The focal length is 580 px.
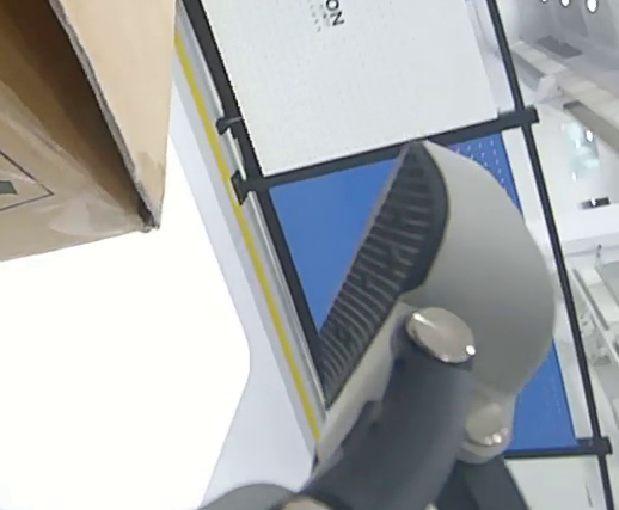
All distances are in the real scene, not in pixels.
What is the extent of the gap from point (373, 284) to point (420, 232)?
1.2 cm

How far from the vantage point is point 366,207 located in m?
2.653

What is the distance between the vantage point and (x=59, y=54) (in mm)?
125

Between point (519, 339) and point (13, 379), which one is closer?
point (519, 339)

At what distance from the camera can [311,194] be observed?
2.674 m

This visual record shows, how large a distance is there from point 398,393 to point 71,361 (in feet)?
1.064

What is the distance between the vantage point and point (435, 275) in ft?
0.305

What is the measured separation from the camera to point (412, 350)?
3.39 inches

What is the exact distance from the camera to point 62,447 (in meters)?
0.346

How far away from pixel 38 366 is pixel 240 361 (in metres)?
0.281

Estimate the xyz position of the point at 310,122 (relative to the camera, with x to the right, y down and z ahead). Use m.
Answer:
(0.010, -0.532, 2.531)

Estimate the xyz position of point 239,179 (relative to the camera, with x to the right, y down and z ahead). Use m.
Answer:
(-0.295, -0.291, 2.552)

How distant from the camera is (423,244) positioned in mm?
97

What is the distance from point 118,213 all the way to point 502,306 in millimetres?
93

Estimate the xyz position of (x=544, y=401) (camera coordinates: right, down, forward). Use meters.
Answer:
(0.913, 0.581, 2.874)

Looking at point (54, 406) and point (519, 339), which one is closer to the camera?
point (519, 339)

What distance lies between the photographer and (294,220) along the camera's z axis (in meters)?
2.747

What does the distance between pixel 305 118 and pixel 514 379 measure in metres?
2.495

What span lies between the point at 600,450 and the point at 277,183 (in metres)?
1.663

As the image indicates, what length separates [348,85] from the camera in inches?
95.88
